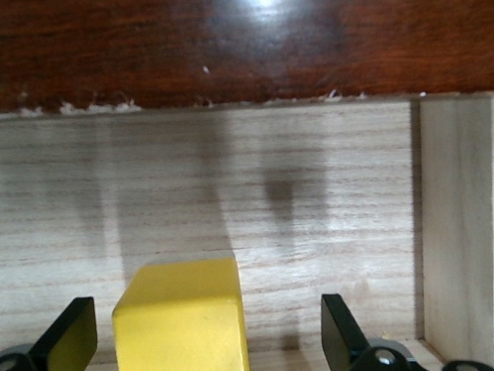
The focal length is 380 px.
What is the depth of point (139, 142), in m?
0.187
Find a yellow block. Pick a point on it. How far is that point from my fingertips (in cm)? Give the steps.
Where the fingertips would meet: pixel (208, 302), depth ≈ 16.4 cm
Yellow block: pixel (177, 316), depth ≈ 14.2 cm
Ahead = object depth - fingertip depth = 14.2 - 16.4 = -2.2 cm
Right of the fingertips ≈ -1.0 cm
Down from the fingertips ≈ -0.2 cm
Total distance = √(ahead² + right² + down²) = √((-2.2)² + (-1.0)² + (-0.2)²) = 2.4 cm
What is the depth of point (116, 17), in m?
0.098
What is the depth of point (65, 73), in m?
0.099
